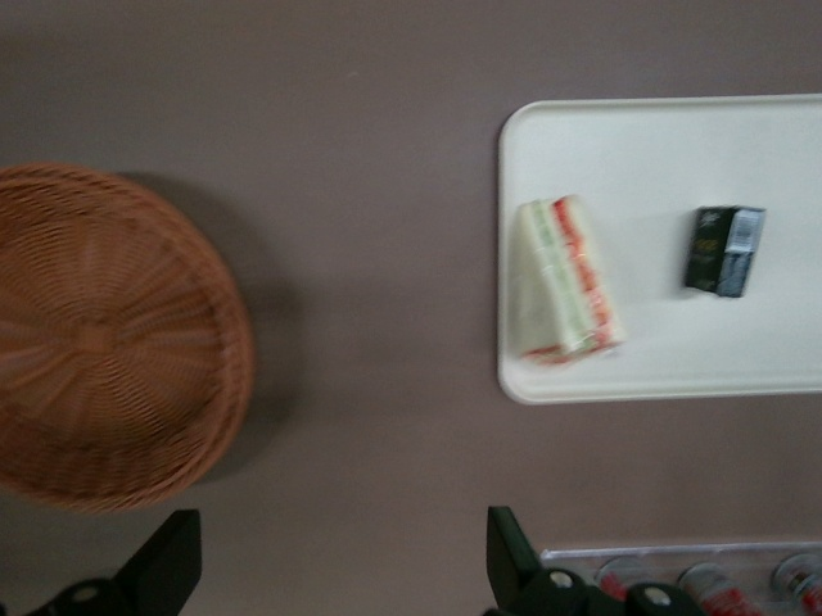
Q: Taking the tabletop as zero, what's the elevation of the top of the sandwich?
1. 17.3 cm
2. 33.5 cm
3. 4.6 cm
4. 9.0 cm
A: 4
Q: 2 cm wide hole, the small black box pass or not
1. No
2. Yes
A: 1
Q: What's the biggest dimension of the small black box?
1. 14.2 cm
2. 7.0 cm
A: 2
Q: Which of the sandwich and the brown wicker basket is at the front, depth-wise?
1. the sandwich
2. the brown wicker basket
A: 1
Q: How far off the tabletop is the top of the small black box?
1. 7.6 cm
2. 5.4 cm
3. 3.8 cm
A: 2
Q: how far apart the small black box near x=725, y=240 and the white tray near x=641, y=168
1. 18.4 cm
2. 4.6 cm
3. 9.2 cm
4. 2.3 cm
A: 3
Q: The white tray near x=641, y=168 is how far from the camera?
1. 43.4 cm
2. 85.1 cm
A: 1
